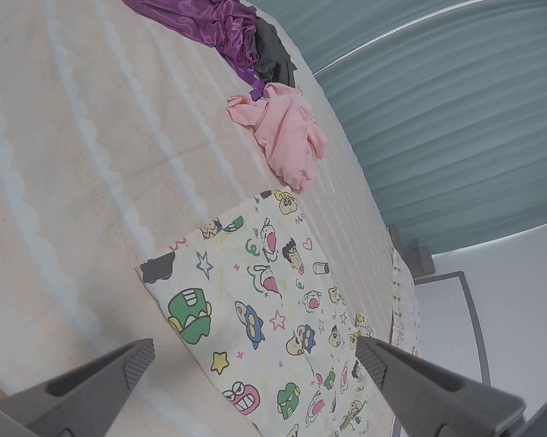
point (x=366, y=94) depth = 129.9 centimetres
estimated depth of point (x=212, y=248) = 21.1 centimetres
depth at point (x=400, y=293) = 95.7 centimetres
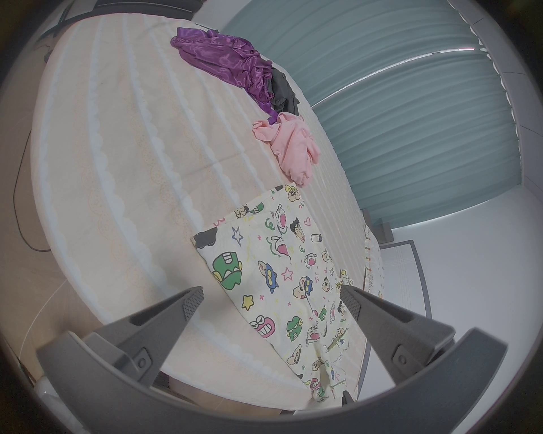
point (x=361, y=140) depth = 120.2 centimetres
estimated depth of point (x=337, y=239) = 55.0 centimetres
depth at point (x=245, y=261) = 19.8 centimetres
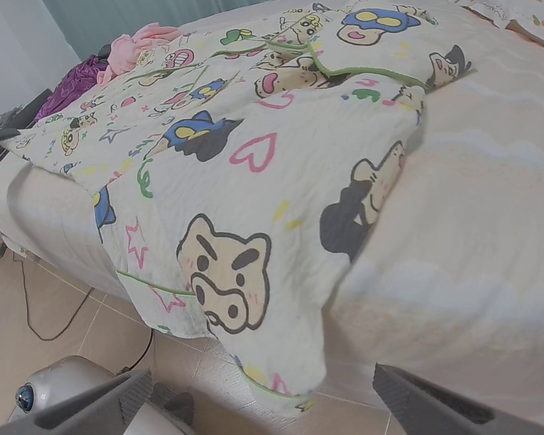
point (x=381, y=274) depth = 8.0 centimetres
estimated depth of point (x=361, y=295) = 8.2 centimetres
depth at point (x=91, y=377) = 22.9 centimetres
